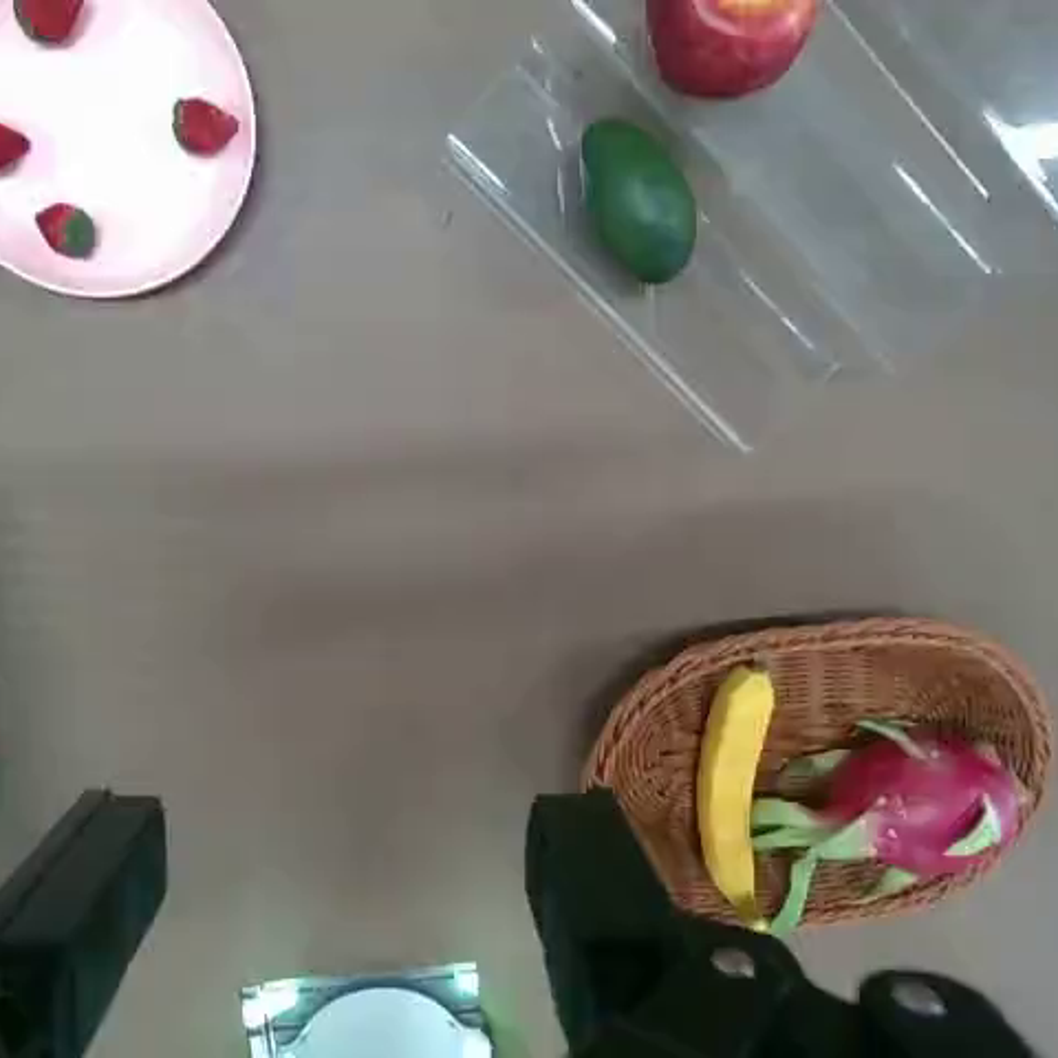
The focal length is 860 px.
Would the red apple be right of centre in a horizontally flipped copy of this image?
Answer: no
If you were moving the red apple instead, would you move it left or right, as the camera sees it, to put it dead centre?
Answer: left
